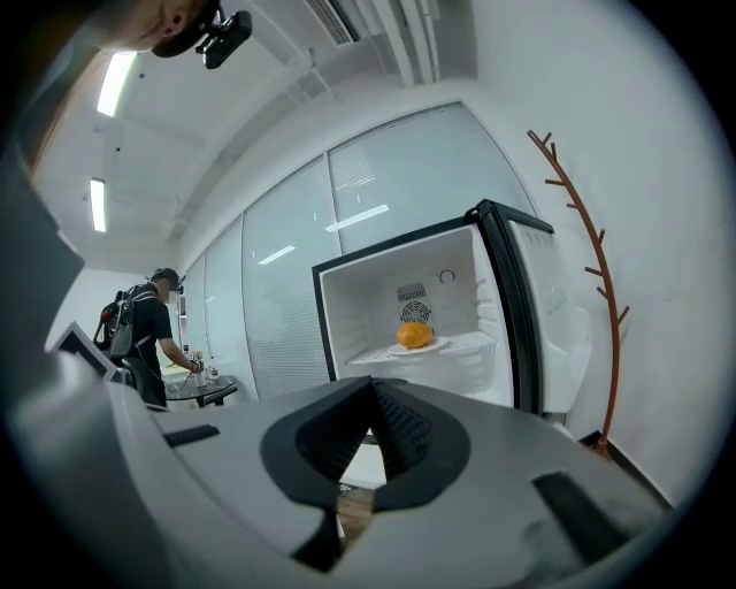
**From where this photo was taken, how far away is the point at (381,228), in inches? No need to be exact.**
about 37 in

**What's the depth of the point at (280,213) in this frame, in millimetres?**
about 1292 mm

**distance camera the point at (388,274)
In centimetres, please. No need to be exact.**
about 53 cm

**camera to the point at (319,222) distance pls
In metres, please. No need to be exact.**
about 1.11 m

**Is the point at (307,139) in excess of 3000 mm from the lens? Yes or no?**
no

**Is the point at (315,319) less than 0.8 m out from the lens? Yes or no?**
no

